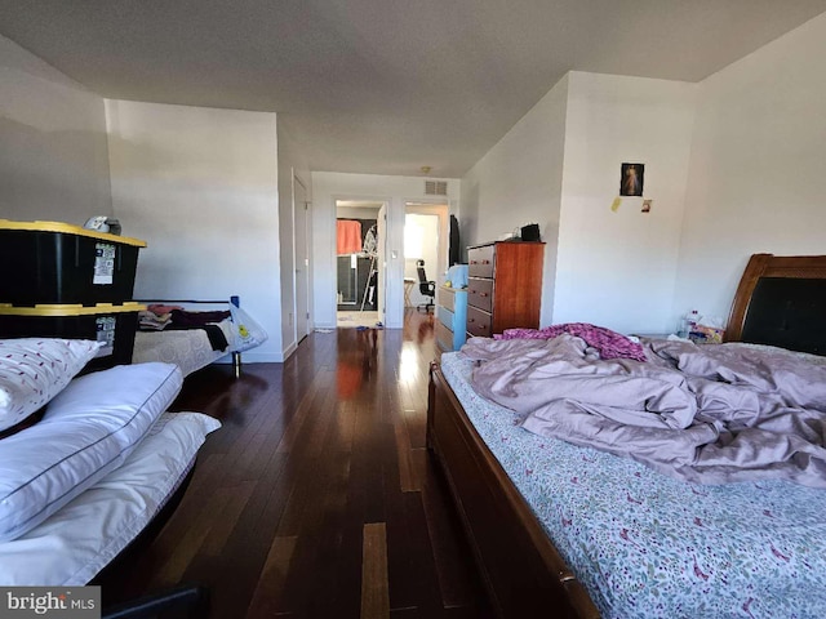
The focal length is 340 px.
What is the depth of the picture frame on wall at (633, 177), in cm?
268.9
